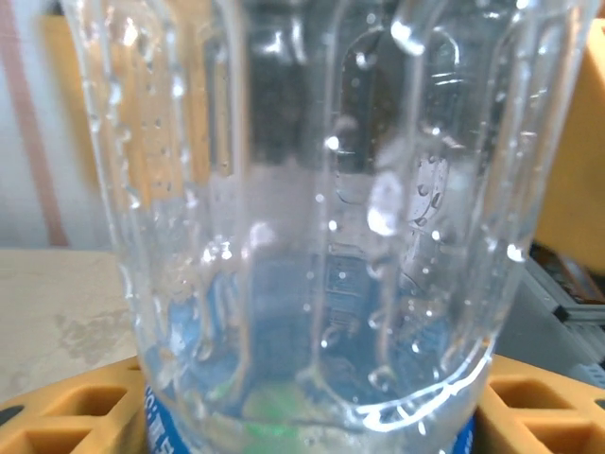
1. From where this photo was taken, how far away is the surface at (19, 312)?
The surface at (19, 312) is at a depth of 54.5 cm.
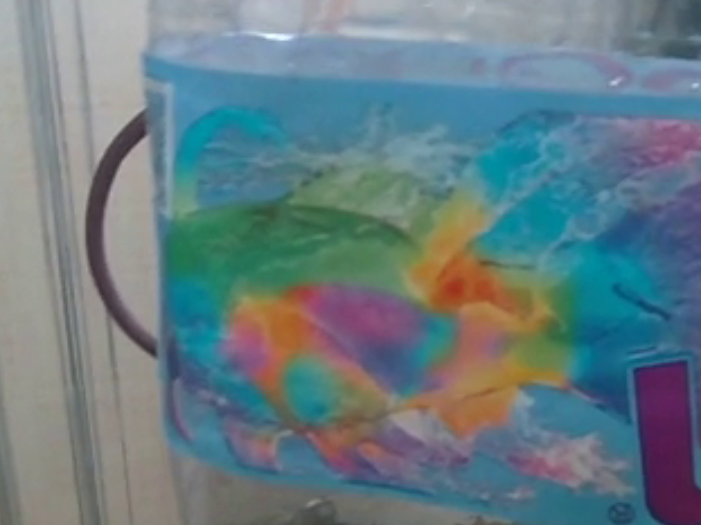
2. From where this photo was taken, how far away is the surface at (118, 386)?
The surface at (118, 386) is at a depth of 72.8 cm.
